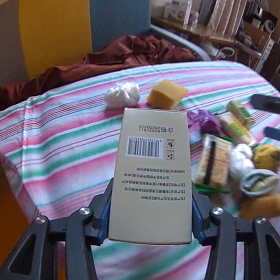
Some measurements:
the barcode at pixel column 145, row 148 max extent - 2.4 cm
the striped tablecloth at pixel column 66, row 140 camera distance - 22.4 cm
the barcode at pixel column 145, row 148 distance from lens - 10.3 cm
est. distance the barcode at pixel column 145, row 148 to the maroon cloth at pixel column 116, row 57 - 46.5 cm
